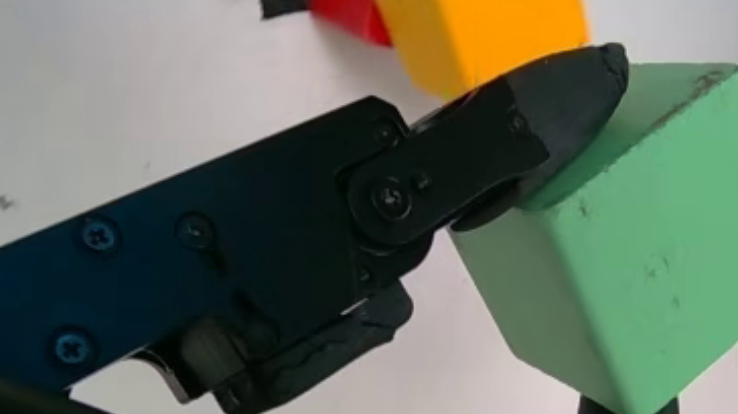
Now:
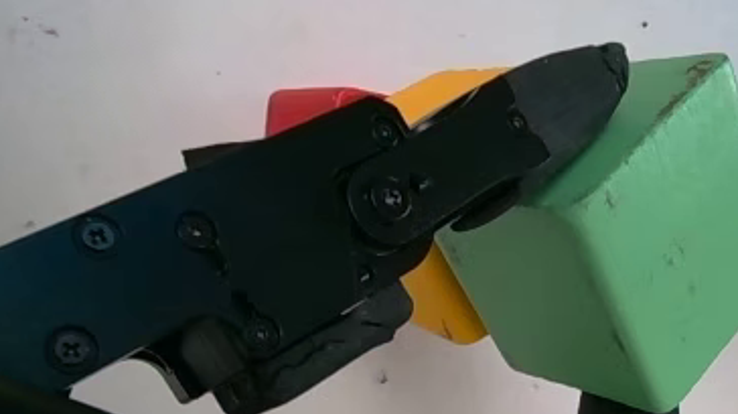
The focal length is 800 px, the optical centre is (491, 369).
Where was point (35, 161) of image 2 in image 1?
out of view
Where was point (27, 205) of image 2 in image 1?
out of view
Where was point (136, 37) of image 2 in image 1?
out of view
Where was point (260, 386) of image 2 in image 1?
on the gripper
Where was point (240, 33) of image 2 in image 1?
out of view
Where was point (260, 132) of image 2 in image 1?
out of view
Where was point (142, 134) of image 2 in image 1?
out of view
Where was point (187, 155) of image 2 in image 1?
out of view
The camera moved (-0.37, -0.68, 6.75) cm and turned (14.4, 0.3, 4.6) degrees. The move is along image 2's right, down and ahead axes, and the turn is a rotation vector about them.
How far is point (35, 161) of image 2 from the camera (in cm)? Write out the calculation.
Same point in image 1: out of view, so can't triangulate
Estimated depth ≈ 21.2 cm
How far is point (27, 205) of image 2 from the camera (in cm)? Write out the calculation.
Same point in image 1: out of view, so can't triangulate
Estimated depth ≈ 21.5 cm
